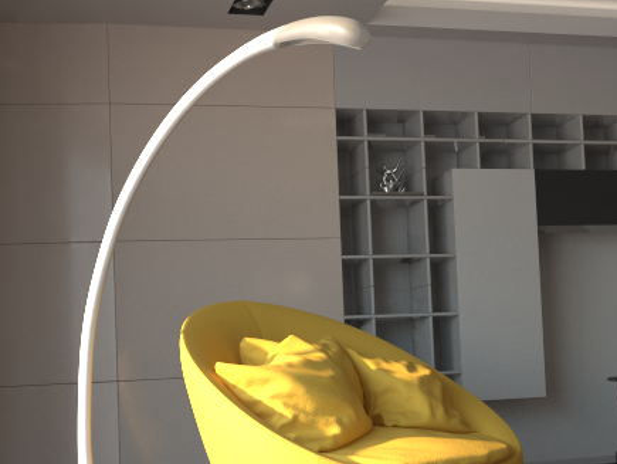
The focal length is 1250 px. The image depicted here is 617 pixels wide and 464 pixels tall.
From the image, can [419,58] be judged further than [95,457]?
Yes

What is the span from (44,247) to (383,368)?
212 cm

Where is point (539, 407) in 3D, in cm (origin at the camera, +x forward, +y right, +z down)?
(720, 135, 103)

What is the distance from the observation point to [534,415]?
7186mm

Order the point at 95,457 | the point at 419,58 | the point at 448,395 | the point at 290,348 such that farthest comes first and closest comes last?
the point at 419,58 > the point at 95,457 > the point at 448,395 > the point at 290,348

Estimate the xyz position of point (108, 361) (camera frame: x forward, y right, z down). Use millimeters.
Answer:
(6362, -978, 642)

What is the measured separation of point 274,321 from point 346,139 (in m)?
1.75

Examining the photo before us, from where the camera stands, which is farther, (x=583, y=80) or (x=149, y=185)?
(x=583, y=80)

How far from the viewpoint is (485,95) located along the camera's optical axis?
6.94 metres

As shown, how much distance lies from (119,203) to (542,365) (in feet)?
10.5

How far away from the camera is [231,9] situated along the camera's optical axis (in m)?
6.41

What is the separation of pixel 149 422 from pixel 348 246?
1.50m

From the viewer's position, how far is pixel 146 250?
646 centimetres

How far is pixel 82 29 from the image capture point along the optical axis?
21.5 feet

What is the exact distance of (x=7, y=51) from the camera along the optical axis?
6515mm

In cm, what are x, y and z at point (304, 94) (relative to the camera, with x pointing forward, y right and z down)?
(673, -1, -73)

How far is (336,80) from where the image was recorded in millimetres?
6770

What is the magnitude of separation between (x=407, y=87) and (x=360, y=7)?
0.68 metres

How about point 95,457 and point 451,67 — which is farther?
point 451,67

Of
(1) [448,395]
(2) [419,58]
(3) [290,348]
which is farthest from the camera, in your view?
(2) [419,58]

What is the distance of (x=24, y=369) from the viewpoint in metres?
6.34

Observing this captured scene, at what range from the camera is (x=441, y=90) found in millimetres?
6890

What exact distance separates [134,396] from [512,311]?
2072 millimetres
